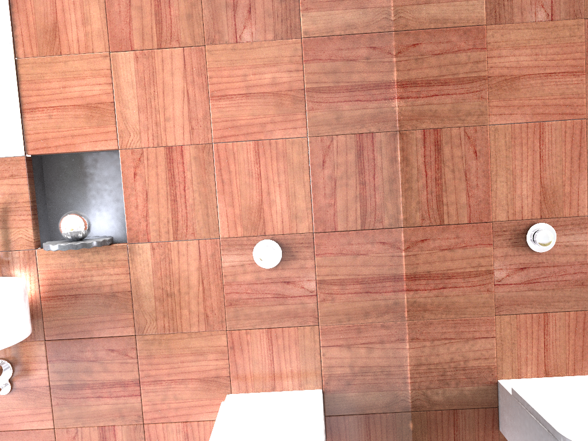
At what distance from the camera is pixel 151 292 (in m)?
1.74

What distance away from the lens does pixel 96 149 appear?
5.59ft

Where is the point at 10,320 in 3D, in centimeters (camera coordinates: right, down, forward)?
(-83, 29, 150)

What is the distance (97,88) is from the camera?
5.53 feet

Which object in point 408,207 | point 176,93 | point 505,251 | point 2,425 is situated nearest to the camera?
point 505,251

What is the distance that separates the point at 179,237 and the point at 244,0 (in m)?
0.80

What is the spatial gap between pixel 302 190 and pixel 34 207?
923mm

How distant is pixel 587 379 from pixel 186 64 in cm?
146

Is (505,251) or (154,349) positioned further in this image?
(154,349)

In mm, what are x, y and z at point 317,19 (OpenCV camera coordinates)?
(75, -647, 1641)

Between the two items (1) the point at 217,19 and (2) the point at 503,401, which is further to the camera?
(1) the point at 217,19

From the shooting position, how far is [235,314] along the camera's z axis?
173cm

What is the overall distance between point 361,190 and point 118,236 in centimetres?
89

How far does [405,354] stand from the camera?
173 cm

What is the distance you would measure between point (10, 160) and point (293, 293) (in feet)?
3.45

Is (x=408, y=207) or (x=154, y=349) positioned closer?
(x=408, y=207)

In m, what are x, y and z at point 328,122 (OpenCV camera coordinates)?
(0.11, -0.32, 1.67)

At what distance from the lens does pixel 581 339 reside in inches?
23.8

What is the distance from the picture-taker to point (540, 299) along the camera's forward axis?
705 millimetres

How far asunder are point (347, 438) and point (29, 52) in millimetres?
1681

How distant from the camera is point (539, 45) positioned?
66 cm

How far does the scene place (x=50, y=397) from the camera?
69.9 inches

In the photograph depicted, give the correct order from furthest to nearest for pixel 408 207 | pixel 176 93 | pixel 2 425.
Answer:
pixel 2 425 → pixel 176 93 → pixel 408 207
